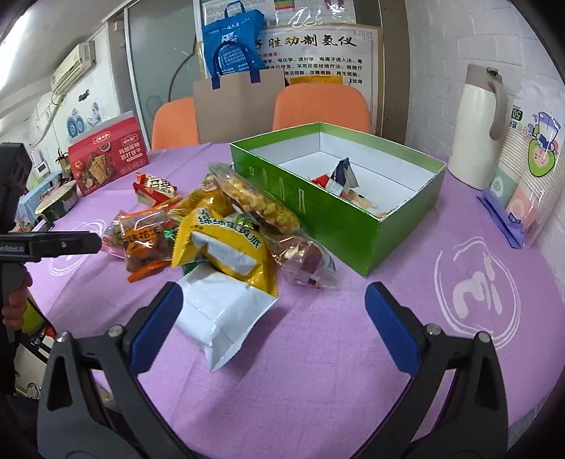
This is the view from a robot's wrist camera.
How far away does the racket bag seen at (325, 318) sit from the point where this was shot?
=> Not visible
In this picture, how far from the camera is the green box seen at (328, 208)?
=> Approximately 7.7 inches
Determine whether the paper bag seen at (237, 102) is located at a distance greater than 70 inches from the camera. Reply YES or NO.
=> NO
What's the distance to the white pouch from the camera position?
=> Approximately 5.4 inches
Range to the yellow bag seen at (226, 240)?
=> Approximately 6.8 inches
